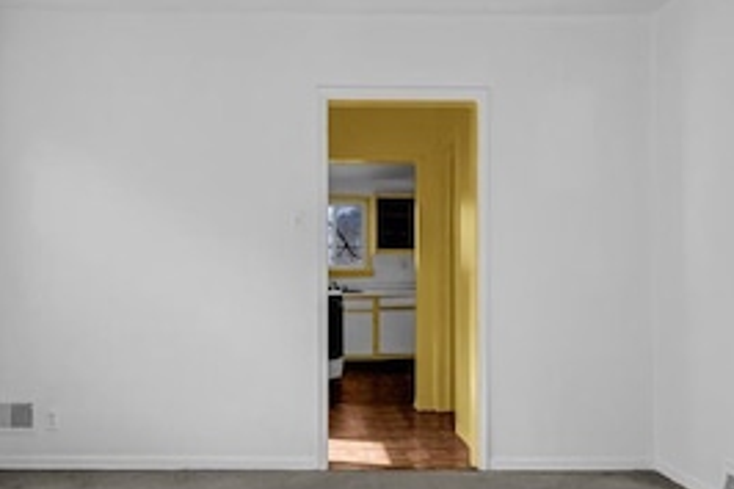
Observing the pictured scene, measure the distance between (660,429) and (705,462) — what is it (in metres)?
0.51

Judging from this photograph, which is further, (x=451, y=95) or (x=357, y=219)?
(x=357, y=219)

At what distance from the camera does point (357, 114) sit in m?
6.21

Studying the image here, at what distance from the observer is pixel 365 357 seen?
9977mm

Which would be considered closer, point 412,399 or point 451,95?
point 451,95

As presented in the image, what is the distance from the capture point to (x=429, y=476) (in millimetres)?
4201

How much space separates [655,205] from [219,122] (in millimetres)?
2459

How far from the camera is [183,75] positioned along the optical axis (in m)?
4.37

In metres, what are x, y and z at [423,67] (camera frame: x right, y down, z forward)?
(0.29, -0.97, 4.54)

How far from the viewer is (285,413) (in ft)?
14.1

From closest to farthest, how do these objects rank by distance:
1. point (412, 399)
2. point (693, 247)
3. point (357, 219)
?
1. point (693, 247)
2. point (412, 399)
3. point (357, 219)

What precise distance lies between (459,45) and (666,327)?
191 centimetres

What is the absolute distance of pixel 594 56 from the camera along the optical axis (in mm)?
4651

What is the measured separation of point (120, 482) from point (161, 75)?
2225mm

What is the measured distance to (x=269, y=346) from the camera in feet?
14.2

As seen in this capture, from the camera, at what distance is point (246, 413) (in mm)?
4280

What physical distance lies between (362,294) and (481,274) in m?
5.46

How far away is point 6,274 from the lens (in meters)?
4.18

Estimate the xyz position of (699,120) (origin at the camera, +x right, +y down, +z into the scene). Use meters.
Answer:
(1.60, -0.58, 4.10)

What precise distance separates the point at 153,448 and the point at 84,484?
0.49 m

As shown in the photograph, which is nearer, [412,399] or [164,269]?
[164,269]

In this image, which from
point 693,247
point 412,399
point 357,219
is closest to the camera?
point 693,247

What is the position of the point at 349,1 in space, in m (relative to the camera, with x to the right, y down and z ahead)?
(-0.12, -1.27, 4.29)
